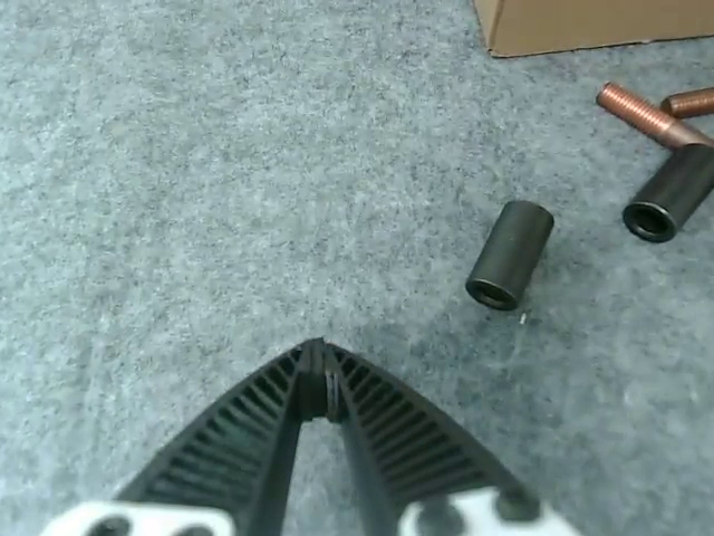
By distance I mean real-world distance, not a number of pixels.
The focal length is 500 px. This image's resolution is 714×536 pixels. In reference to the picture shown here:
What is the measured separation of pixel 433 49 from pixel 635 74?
0.083m

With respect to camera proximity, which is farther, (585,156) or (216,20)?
(216,20)

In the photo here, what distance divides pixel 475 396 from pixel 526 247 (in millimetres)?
50

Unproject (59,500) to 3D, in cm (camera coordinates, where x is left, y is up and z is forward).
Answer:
(8.9, -7.0, 15.2)

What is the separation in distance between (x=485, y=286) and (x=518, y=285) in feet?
0.035

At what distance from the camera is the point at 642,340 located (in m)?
0.164

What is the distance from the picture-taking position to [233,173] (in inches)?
7.72

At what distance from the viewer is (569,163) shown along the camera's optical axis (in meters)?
0.192

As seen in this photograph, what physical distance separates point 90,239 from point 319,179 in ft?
0.287

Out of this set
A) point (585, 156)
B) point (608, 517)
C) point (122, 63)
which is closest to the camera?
point (608, 517)

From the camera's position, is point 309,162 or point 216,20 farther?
point 216,20

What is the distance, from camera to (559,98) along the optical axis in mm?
205

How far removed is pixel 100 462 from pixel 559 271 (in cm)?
16.1

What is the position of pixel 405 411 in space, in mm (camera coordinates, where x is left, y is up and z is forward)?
(-10, -28, 97)

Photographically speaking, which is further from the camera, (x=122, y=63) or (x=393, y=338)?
(x=122, y=63)

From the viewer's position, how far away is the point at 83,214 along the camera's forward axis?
0.628 feet

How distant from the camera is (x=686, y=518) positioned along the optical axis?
0.144 metres

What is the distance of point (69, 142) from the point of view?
0.674ft

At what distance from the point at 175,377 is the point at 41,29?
0.600 feet

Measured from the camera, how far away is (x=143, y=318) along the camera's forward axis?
174mm

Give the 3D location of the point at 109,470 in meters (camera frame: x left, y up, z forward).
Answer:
(0.075, -0.062, 0.155)

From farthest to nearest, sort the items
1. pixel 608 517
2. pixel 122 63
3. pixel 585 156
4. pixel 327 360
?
1. pixel 122 63
2. pixel 585 156
3. pixel 608 517
4. pixel 327 360

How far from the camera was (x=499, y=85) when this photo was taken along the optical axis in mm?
209
